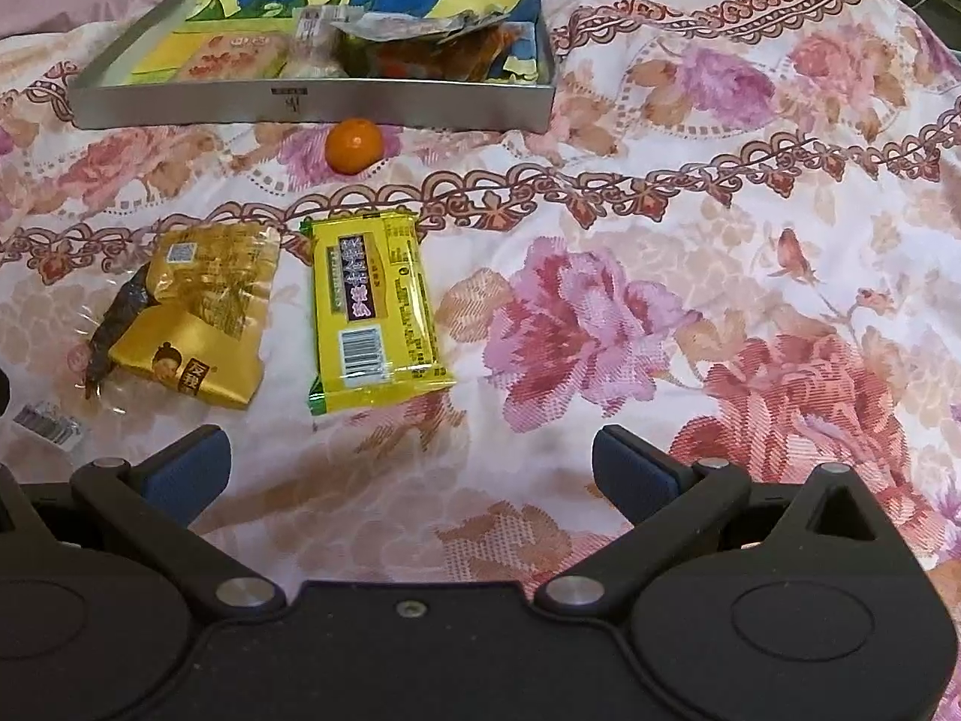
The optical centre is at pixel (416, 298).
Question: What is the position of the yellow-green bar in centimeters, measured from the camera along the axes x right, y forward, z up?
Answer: [-1.5, 23.4, -0.8]

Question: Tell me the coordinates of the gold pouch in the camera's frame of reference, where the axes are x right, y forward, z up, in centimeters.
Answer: [-8.4, 21.5, -1.1]

